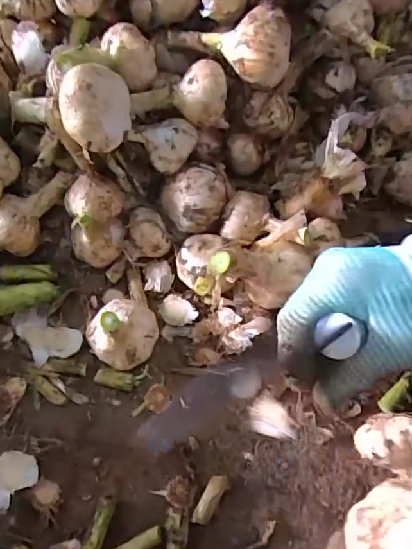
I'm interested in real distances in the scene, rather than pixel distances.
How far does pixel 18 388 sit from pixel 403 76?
43.2 centimetres

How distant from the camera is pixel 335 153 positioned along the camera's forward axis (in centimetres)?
37.4

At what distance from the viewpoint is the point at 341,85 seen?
1.354ft

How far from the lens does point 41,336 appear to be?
38.8 centimetres

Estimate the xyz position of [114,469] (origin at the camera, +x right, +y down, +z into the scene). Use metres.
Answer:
(-0.075, 0.159, 0.366)

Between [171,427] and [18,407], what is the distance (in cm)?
12.9

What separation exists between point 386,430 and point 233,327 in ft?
0.46

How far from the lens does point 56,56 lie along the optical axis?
33.7cm

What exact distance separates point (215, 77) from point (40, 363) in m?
0.28

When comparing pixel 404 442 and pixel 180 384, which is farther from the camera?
pixel 180 384

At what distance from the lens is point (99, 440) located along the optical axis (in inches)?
14.65

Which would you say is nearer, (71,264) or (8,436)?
(8,436)

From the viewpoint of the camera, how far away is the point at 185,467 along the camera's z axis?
0.37 meters

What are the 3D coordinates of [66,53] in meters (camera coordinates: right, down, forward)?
(-0.103, -0.163, 0.337)

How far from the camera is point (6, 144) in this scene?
14.91 inches

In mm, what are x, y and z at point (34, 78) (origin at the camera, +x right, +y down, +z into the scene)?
(-148, -169, 393)

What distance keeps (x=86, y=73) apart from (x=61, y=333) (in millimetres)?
208

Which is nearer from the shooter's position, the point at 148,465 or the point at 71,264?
the point at 148,465

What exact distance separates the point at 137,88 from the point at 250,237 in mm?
156

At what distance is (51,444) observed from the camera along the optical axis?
1.185ft

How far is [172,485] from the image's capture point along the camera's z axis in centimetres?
36.0
